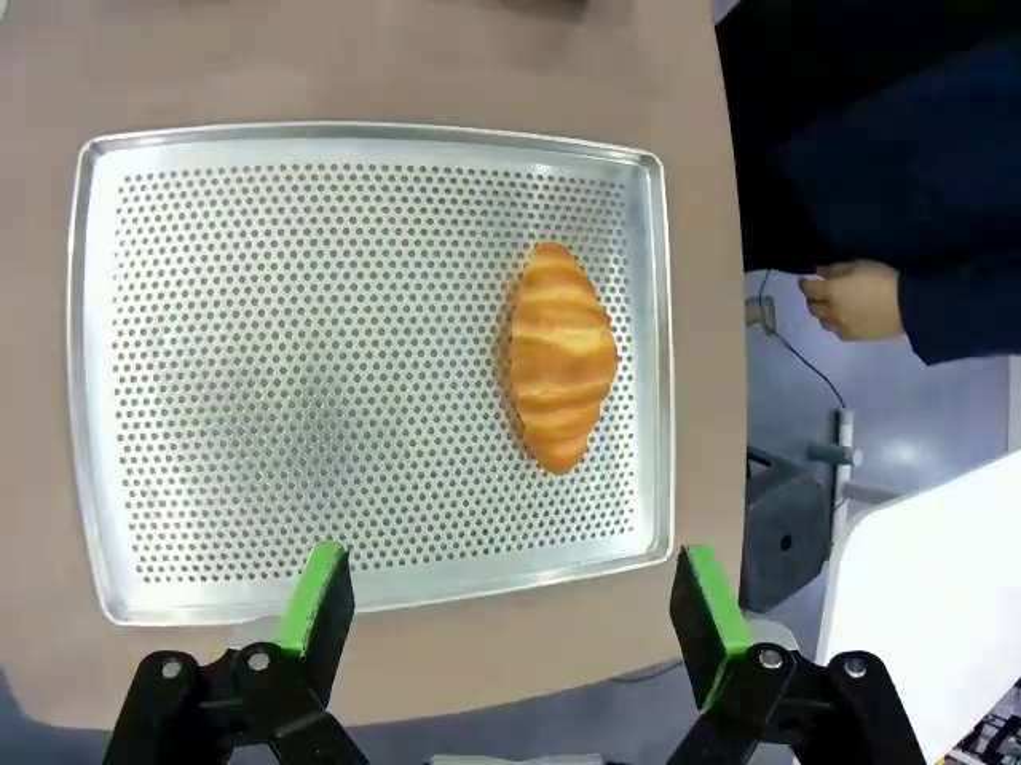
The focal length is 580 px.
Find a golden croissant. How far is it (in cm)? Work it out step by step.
Pixel: (559, 359)
Edges: (560, 244), (560, 474)
Apparent span = 474 − 244 = 230 px
Actual span ≈ 14.6 cm
Depth = focal length × actual span ÷ apparent span = 580 × 14.6 ÷ 230 = 36.8 cm
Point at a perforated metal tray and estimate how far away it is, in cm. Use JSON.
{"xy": [241, 367], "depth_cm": 32.0}
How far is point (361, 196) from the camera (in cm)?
33.9
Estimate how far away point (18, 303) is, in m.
0.27
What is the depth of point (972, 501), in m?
0.62
